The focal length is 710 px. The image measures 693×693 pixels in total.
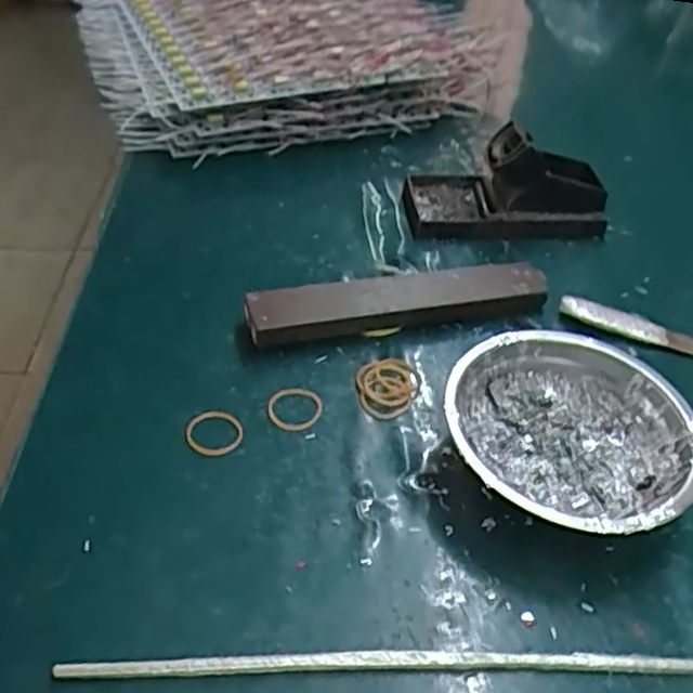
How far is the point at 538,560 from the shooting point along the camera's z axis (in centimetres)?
34.4

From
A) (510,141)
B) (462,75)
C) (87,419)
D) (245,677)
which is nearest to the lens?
(245,677)

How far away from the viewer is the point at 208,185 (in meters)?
0.578

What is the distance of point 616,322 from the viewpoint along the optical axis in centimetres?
46.1

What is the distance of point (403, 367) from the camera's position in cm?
42.5

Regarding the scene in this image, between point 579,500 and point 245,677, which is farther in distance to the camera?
point 579,500

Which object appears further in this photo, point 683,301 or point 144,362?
point 683,301

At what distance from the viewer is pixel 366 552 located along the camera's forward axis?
13.28 inches

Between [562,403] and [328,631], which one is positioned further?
[562,403]

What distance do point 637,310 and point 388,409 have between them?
0.670 feet

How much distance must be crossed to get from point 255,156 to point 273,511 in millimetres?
345

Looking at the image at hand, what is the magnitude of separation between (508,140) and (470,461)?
29.0 cm

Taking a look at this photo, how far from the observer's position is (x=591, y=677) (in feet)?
0.996

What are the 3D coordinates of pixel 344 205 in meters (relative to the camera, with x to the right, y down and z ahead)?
(-0.001, -0.114, 0.569)

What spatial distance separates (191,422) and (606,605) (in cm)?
22.8

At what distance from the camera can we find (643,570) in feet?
1.123

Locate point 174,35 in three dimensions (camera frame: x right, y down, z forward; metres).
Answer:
(-0.155, -0.282, 0.640)

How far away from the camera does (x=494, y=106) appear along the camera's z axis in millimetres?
715

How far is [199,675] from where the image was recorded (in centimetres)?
29.0

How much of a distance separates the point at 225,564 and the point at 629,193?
451 mm

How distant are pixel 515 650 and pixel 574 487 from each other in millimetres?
92

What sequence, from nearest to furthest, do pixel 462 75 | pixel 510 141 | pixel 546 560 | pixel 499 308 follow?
pixel 546 560
pixel 499 308
pixel 510 141
pixel 462 75

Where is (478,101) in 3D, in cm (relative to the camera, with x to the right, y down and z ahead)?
(13.0, -24.2, 69.9)
